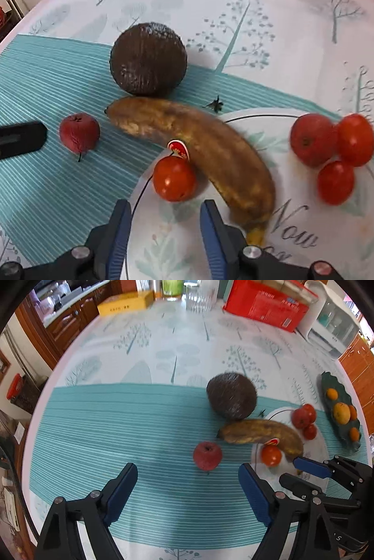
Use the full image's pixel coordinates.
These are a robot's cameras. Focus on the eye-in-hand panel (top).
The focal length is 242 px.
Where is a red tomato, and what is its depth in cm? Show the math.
Position in the image: (174, 179)
Opposite edges: (175, 156), (175, 201)
Size in the image = 201 - 156 = 45 px
Actual size: about 2.9 cm
Depth = focal length * actual size / size in the image = 242 * 2.9 / 45 = 15.6 cm
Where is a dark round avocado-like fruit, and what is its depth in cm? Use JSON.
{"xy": [148, 63], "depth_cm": 16.2}
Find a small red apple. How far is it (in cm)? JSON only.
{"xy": [79, 132], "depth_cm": 18.0}
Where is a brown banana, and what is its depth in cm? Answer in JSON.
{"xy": [196, 148], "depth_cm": 14.3}
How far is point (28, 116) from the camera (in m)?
0.25
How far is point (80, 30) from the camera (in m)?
0.29
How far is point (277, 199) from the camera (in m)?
0.14
